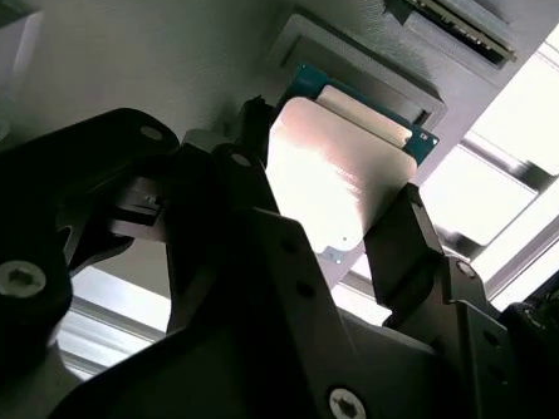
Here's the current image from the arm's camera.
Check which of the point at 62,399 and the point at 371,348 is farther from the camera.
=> point at 371,348
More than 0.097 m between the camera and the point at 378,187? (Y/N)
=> Y
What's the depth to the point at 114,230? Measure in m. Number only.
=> 0.107
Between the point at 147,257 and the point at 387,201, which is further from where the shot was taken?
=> point at 147,257
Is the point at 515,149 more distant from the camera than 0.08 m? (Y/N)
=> Y
